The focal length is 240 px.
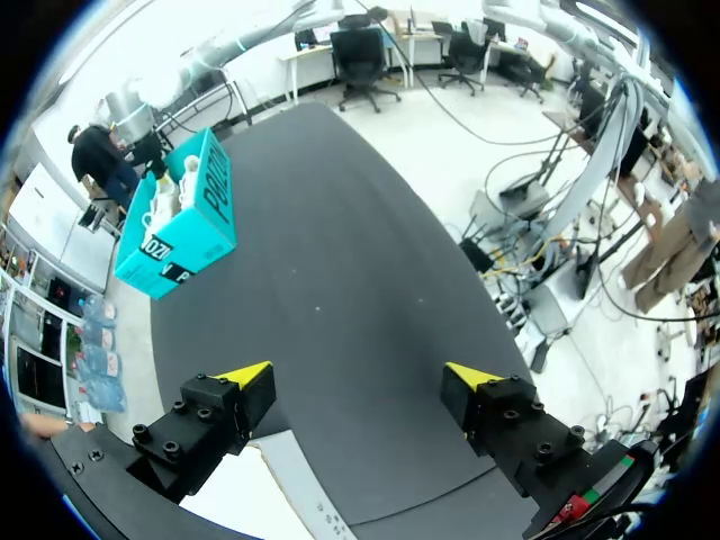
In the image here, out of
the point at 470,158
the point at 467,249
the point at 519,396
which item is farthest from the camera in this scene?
the point at 470,158

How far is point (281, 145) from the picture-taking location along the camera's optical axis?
0.62m

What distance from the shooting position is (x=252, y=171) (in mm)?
581

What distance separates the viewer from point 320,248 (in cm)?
43.8

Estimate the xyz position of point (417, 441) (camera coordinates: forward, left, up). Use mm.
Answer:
(282, -85, -245)

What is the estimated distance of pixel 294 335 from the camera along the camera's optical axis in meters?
0.37

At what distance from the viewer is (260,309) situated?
401mm

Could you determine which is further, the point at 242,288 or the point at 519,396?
the point at 242,288

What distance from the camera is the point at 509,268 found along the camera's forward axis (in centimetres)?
97.3

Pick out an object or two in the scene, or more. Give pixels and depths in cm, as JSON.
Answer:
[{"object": "shoebox", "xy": [186, 221], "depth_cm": 33.8}]

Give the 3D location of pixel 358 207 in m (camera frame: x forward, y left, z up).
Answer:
(0.468, 0.005, 0.139)

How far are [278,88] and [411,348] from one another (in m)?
3.31

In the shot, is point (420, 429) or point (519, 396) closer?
point (519, 396)

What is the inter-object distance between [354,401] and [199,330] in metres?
0.34

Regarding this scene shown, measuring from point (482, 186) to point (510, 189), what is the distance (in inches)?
24.21

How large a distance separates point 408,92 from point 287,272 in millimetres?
2849

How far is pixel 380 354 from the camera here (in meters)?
0.35

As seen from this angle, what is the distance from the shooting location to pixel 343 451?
0.29 metres
